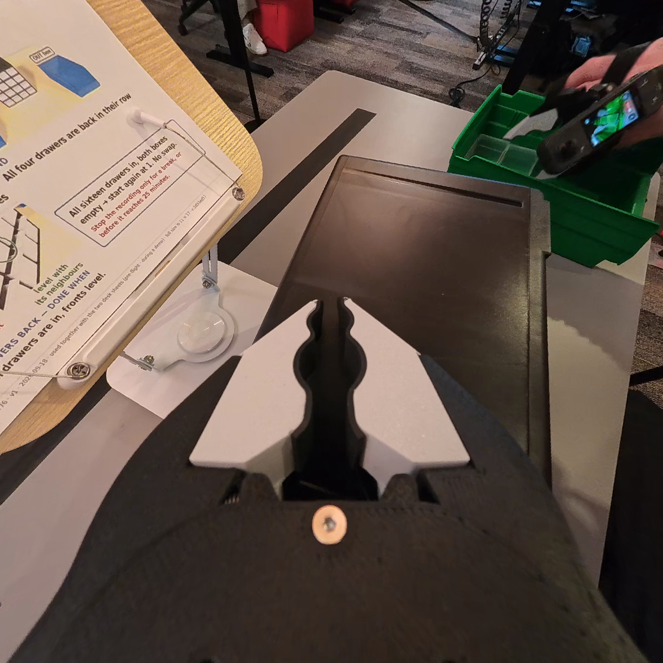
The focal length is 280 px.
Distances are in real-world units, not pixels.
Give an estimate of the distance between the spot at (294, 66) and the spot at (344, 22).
83.9 cm
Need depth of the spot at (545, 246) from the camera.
18.5 cm
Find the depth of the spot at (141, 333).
38.5 cm
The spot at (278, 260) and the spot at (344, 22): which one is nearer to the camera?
the spot at (278, 260)
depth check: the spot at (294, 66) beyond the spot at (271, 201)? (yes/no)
yes
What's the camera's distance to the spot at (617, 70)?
32.8 cm
